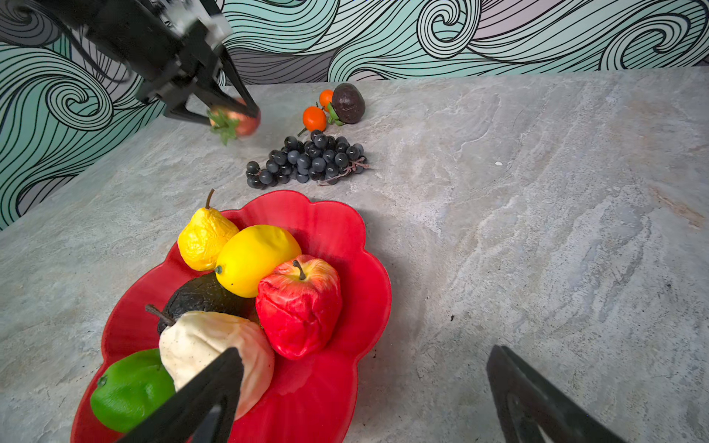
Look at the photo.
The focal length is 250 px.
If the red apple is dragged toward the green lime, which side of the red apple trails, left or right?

right

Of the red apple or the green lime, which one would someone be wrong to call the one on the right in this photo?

the green lime

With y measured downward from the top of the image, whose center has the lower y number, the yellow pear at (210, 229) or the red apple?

the yellow pear

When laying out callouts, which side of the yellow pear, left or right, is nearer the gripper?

right

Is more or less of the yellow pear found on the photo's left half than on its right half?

more

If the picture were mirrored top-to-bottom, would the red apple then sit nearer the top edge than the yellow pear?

yes

